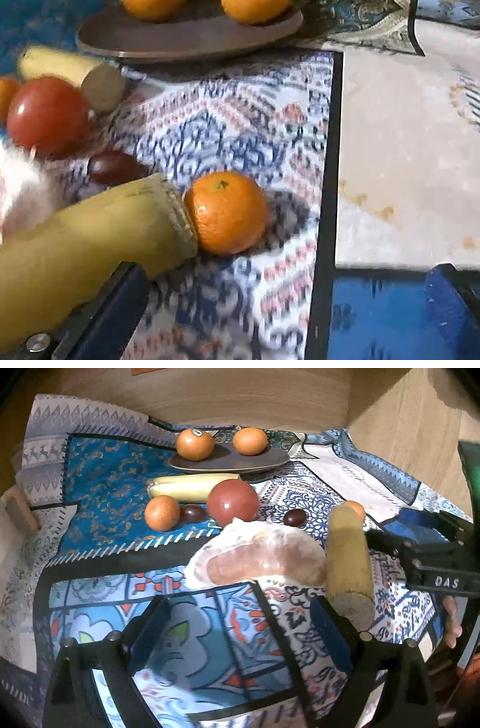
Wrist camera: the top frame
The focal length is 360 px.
For a 5cm opening, is the small orange mandarin located at x=227, y=213 narrow enough?
A) No B) Yes
B

